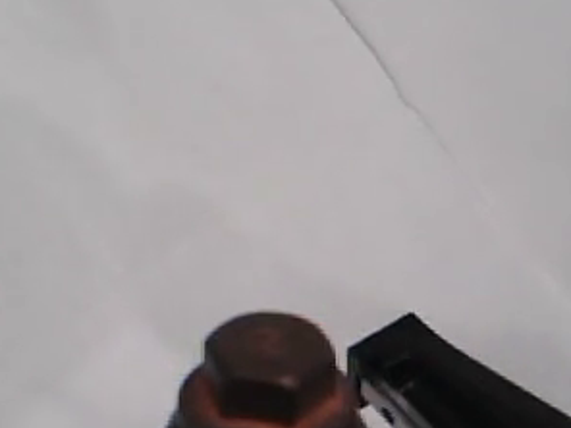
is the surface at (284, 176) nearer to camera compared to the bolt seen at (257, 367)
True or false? false
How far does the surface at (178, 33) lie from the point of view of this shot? approx. 24.3 in
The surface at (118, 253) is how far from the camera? approx. 19.7 in
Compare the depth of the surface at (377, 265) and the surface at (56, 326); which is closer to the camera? the surface at (56, 326)
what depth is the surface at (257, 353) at approx. 4.0 in
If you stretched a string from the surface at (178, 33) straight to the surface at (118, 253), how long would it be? approx. 7.2 in
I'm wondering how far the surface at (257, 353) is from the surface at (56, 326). approx. 14.6 in
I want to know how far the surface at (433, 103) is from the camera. approx. 28.6 in
